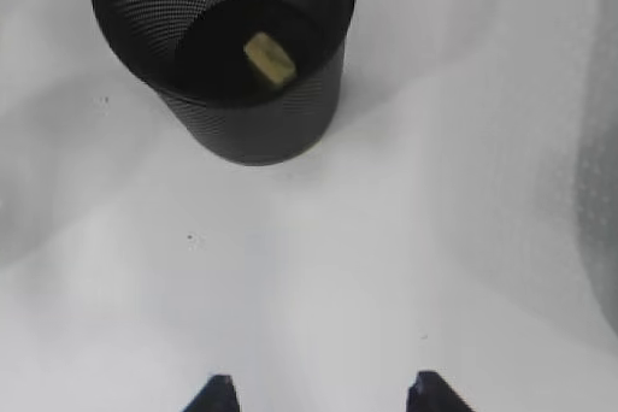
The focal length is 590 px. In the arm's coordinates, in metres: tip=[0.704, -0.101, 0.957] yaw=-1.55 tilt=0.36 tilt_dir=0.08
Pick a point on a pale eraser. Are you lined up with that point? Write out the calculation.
Pale eraser: pixel (269, 59)
Spot straight below the gripper: (320, 296)
Offset right in the picture ≈ -0.021 m
Offset up in the picture ≈ 0.104 m
Picture right, in the arm's axes = (cos(yaw), sin(yaw)) = (cos(-1.55), sin(-1.55)) = (0.021, -1.000)
Picture up, in the arm's axes = (-sin(yaw), cos(yaw)) = (1.000, 0.021)
Move = offset right × picture right + offset up × picture up = -0.021 × (0.021, -1.000) + 0.104 × (1.000, 0.021) = (0.104, 0.023) m
Goal = tip + move = (0.704, -0.101) + (0.104, 0.023) = (0.808, -0.078) m
Length of the move = √(0.104² + 0.023²) = 0.107 m
Lined up (within 0.02 m)? 0.107 ≥ 0.02, so no
